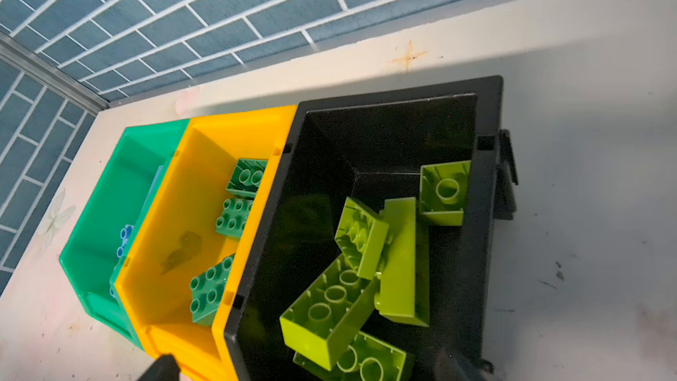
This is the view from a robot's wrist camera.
How much more must the gripper move forward for its fingers to be level with the black container at 359,145?
a) 6.3 inches
b) 2.3 inches
c) 3.8 inches
d) 1.4 inches
Answer: a)
How far is the fingertip position from the yellow bin at 180,247?
a) 8.6 inches
b) 12.1 inches
c) 16.9 inches
d) 6.2 inches
Answer: a)
I'm aiming for the black container at 359,145: left or right from here?
a) left
b) right
Answer: b)
